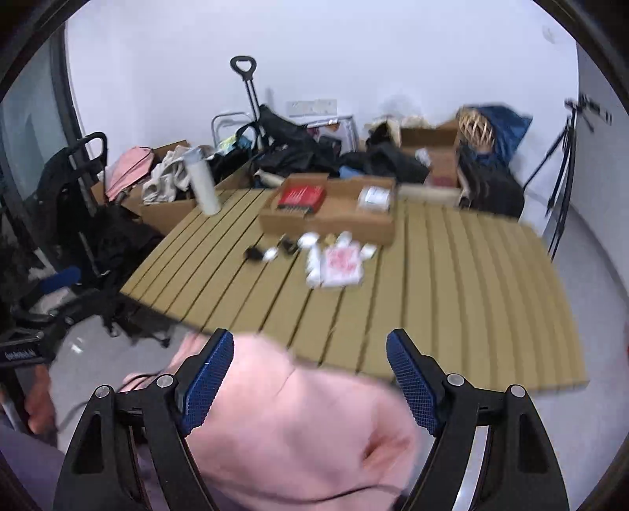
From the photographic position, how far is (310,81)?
35.27 inches

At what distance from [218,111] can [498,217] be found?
1399mm

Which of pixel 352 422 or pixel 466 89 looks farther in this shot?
pixel 466 89

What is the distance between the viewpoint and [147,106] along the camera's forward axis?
1085 mm

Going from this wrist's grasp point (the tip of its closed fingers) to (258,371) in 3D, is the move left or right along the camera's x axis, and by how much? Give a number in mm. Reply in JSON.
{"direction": "left", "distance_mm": 56}

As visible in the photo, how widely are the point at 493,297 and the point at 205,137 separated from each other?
1.541 metres

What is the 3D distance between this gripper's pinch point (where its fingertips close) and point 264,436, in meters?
0.150

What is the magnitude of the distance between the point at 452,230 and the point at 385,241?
205 mm

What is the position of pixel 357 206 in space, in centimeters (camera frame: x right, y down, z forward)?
(12.8, -16.6, 64.1)

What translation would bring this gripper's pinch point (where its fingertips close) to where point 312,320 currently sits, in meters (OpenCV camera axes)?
(0.002, 0.057, 0.281)

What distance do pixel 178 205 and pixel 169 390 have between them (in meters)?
0.940

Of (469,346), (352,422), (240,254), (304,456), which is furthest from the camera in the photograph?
(240,254)

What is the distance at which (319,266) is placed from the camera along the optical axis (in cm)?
47.5

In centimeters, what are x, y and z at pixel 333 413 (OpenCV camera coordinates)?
(2.5, 16.2, 23.1)

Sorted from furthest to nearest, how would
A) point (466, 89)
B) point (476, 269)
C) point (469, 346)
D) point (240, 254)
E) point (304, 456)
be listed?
point (466, 89) > point (240, 254) > point (476, 269) > point (469, 346) > point (304, 456)

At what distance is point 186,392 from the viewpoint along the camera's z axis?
6.5 centimetres

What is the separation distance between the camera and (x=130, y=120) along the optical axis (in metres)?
1.169

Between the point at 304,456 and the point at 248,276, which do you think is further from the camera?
the point at 248,276

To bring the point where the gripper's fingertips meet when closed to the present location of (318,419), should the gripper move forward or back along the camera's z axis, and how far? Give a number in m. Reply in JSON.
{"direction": "forward", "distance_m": 0.087}

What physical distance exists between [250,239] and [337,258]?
239 mm

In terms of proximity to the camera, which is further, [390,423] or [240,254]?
[240,254]

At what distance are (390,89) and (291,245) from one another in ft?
2.895

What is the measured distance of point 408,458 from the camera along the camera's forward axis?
217mm

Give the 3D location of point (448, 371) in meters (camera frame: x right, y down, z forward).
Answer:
(0.216, 0.164, 0.307)

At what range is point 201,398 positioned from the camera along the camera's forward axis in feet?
0.237

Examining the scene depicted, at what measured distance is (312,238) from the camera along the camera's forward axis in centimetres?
54.0

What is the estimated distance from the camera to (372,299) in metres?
0.431
